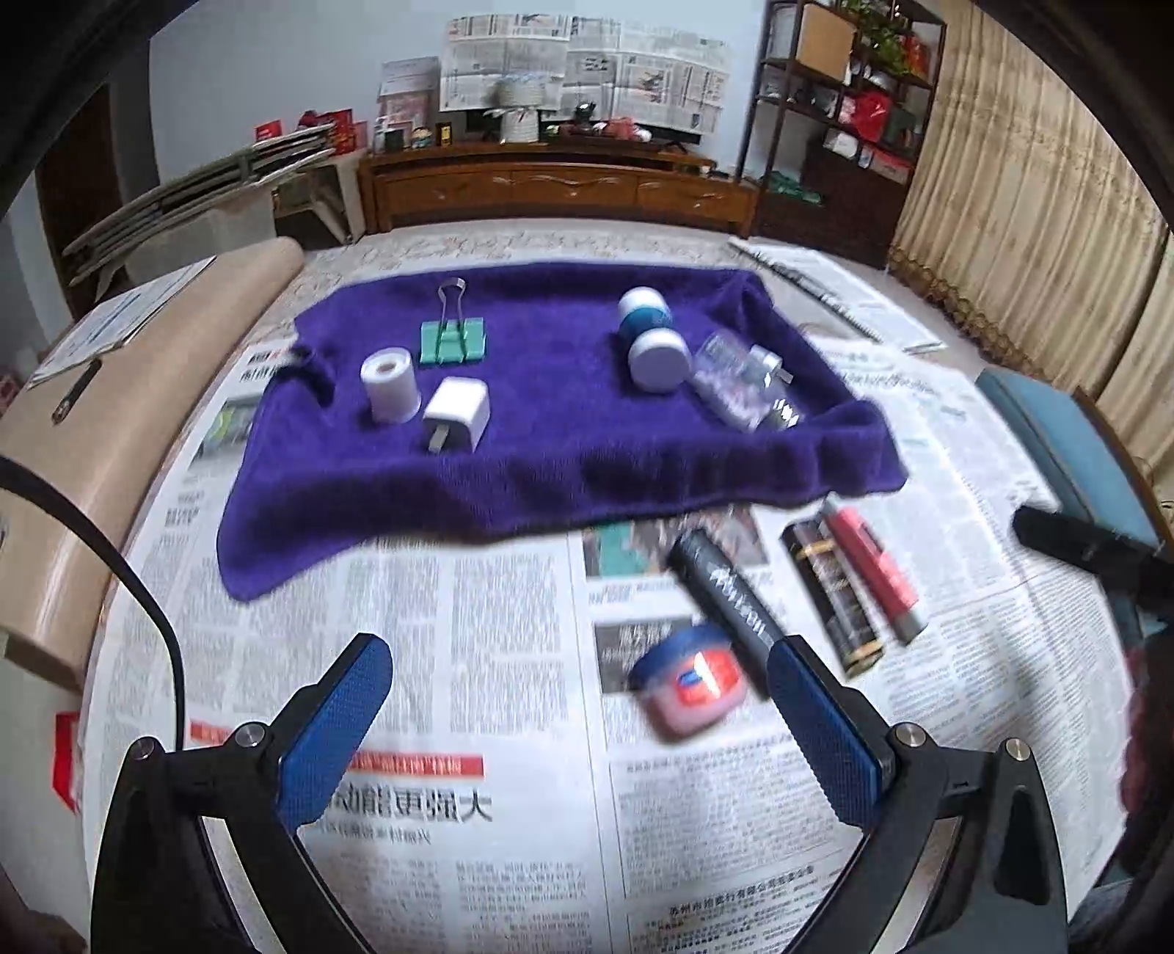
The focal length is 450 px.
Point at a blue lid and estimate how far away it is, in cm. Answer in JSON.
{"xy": [698, 637], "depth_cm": 15.4}
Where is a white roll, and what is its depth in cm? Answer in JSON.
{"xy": [389, 376], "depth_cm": 21.4}
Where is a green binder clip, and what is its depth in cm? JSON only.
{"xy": [446, 343], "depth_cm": 26.5}
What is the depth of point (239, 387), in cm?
26.0
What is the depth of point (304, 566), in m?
0.18
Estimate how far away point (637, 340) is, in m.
0.25
